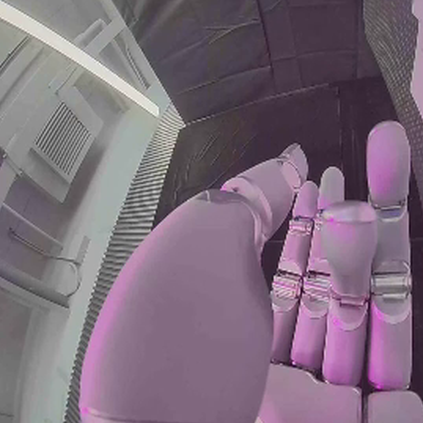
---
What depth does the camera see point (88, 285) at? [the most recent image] roughly 1296 mm
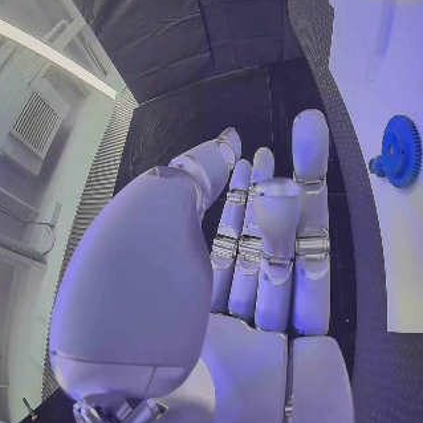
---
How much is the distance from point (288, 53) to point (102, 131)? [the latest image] roughly 1548 mm
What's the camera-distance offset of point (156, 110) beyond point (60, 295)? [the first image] roughly 472 mm
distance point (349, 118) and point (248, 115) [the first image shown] roughly 559 mm
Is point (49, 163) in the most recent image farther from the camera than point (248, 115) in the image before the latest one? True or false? true
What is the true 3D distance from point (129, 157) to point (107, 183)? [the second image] roughly 210 mm
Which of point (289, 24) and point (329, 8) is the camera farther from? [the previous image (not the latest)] point (289, 24)
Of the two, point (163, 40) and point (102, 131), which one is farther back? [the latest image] point (102, 131)
